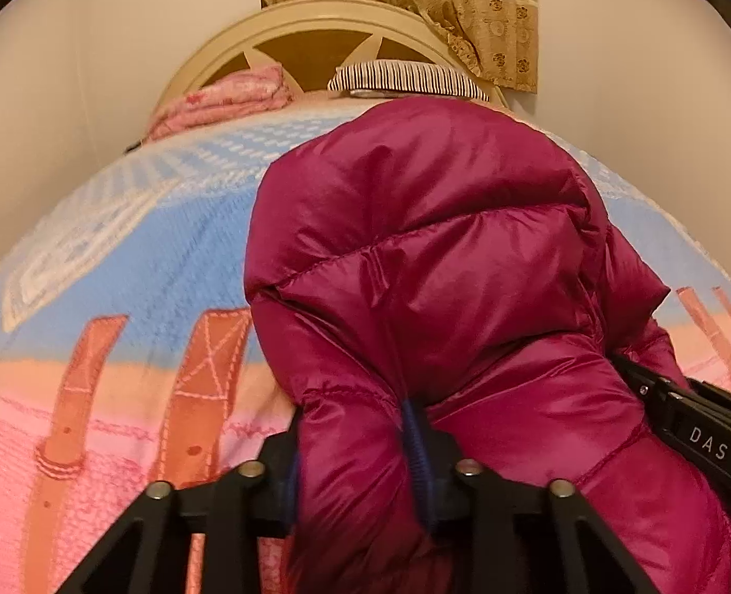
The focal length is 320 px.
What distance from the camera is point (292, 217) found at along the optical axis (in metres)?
0.12

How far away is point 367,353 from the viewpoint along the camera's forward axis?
0.373 feet

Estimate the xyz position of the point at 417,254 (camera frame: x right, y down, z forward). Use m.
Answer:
(0.018, -0.015, 0.112)

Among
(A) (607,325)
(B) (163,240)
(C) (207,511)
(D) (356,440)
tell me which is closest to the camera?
(C) (207,511)

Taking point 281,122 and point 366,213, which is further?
point 281,122

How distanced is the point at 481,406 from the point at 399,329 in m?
0.04

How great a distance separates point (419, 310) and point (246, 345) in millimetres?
120

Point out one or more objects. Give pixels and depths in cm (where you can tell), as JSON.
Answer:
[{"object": "pink folded cloth", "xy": [229, 100], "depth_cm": 91.1}, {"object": "magenta puffer jacket", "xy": [431, 257], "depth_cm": 11.2}, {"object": "striped pillow", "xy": [405, 79], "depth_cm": 101.8}, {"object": "cream headboard", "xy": [312, 25]}]

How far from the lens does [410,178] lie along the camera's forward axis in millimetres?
113

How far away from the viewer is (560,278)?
0.11 meters

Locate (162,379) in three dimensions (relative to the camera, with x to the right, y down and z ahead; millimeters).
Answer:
(-124, 48, 162)

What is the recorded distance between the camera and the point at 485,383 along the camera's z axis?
115mm

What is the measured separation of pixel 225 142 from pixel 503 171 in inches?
26.79

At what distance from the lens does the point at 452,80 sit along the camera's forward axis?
100.3 centimetres

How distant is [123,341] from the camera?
18.3 cm

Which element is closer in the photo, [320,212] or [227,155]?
[320,212]

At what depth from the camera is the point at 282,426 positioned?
0.475 ft

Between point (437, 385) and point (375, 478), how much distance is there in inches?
1.81
